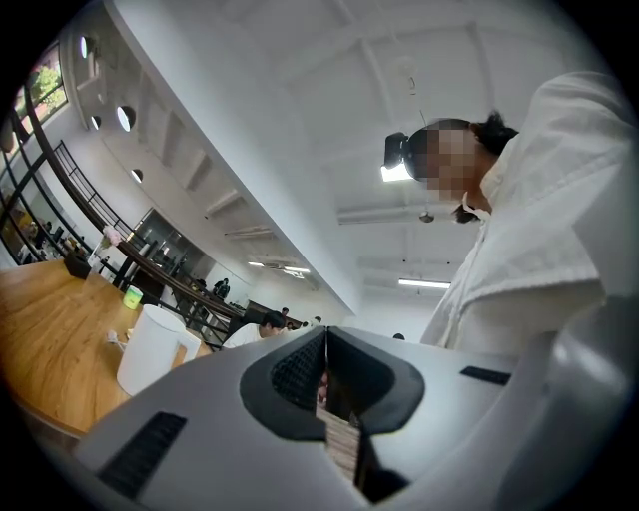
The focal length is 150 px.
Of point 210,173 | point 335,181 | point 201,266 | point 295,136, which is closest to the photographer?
point 295,136

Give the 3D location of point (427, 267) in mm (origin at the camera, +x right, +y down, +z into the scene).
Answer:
(2612, 329, 3247)

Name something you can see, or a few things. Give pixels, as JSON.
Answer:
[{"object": "kettle", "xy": [151, 350]}]

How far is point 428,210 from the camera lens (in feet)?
7.294

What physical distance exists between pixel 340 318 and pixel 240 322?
12.500ft

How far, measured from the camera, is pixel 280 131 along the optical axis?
5.868 ft

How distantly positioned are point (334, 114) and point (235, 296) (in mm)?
7268

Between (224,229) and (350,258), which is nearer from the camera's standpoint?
(350,258)

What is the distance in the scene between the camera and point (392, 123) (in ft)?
5.130

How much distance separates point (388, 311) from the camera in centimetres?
406.6

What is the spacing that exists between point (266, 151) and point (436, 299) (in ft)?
17.049

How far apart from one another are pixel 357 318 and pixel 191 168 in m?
7.150

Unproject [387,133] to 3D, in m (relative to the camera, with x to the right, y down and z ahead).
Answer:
(0.944, -1.728, 1.695)

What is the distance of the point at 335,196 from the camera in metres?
2.894

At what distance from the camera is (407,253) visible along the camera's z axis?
10.462 ft

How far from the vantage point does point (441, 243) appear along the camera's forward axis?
2607mm

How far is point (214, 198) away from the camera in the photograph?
4.536 metres

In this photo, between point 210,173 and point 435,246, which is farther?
point 210,173
